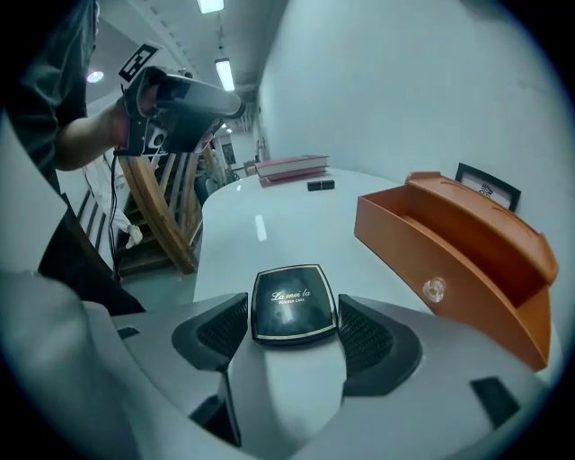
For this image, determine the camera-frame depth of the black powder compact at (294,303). 8.6 cm
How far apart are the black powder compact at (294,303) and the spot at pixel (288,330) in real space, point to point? 1.8 cm
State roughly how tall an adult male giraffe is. About 5 to 5.5 metres
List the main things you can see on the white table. Dark compact case, orange-brown open box, books, small black object, black frame
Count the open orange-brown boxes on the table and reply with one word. One
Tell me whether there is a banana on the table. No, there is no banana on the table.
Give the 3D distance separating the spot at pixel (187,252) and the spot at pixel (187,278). 27.2 cm
